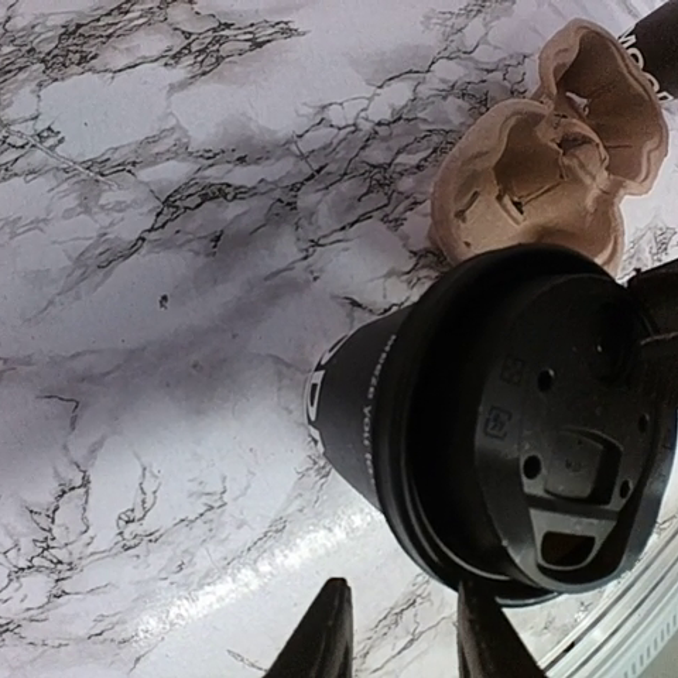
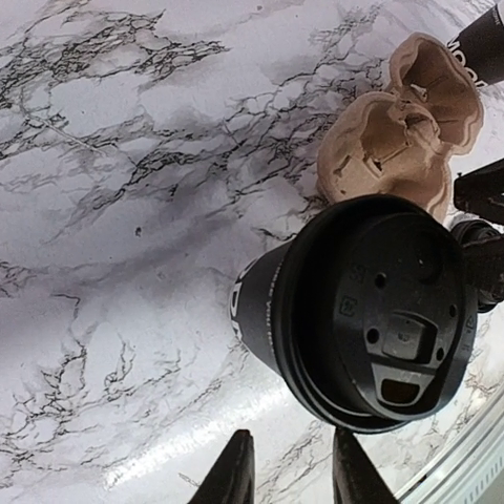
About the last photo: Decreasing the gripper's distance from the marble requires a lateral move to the left.
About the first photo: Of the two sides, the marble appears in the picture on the left.
